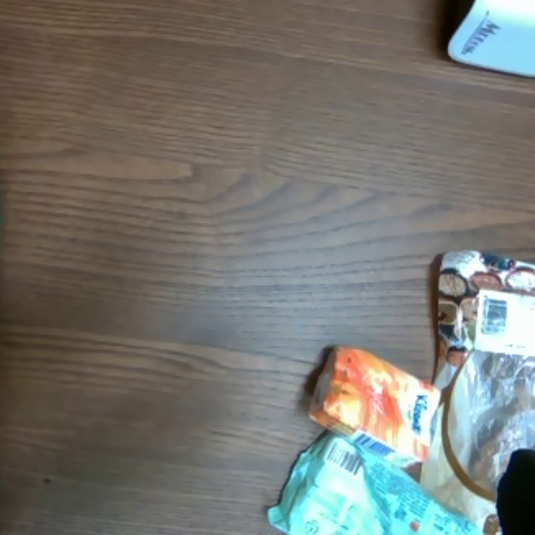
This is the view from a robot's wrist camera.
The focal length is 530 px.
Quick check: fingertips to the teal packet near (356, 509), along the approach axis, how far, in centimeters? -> 16.8 centimeters
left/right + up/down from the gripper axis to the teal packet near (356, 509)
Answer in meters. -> 0.072 meters right and 0.204 meters down
